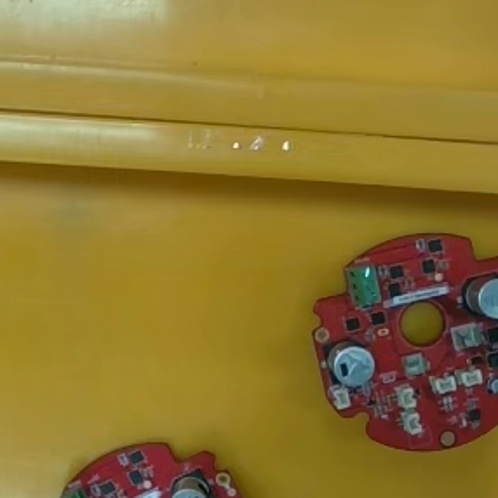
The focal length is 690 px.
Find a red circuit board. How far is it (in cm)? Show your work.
Location: (458, 387)
Edge pixels: (400, 240), (452, 446)
Span in pixels = √((452 - 400)² + (446 - 240)²) = 212 px
Physical span ≈ 9.0 cm
Distance from the camera = focal length · physical span / span in pixels = 690 · 9.0 / 212 = 29.3 cm
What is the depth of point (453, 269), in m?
0.28
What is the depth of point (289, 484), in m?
0.31
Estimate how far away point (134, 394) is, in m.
0.30
